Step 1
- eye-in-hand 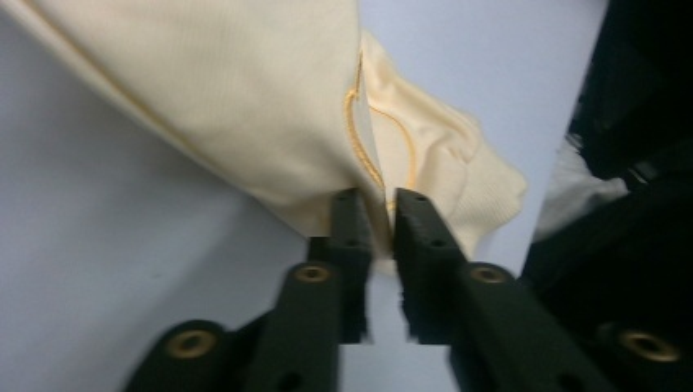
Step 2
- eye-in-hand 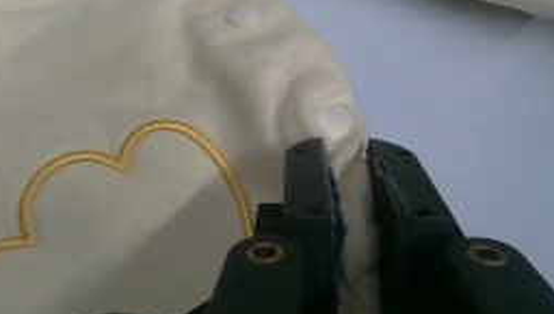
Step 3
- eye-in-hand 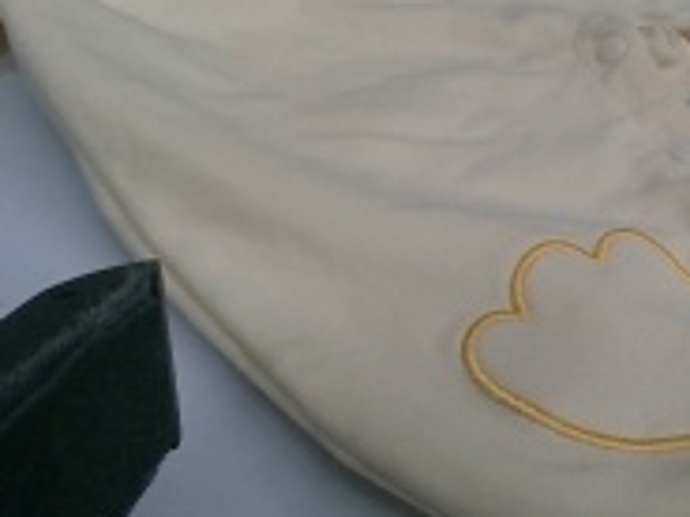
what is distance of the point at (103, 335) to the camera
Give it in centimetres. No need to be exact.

8

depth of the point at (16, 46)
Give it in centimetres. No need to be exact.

23

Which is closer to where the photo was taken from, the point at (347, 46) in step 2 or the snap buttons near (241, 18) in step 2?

snap buttons near (241, 18) in step 2

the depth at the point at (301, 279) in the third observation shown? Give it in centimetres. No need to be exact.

18

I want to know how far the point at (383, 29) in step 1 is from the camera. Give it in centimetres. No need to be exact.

19

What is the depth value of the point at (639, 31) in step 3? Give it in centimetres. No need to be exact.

24

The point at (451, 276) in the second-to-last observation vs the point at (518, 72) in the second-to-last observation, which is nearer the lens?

point at (451, 276) in the second-to-last observation

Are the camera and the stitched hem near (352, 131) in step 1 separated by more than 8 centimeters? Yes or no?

Yes.

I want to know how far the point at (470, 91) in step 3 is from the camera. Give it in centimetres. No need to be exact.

23

